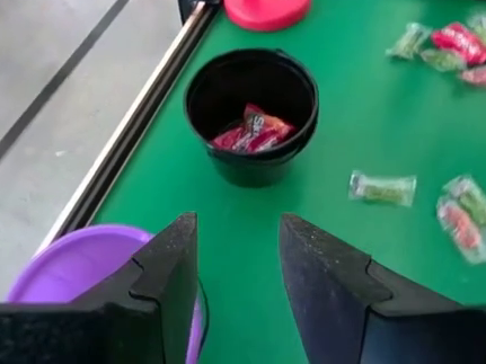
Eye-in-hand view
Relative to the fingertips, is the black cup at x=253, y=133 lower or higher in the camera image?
The black cup at x=253, y=133 is higher in the camera image.

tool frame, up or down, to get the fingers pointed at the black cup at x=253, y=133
Shift down.

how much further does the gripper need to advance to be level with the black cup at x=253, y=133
The black cup at x=253, y=133: 35.7 centimetres.

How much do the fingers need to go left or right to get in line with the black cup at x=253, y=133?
Best guess: 4.8 centimetres to the right.

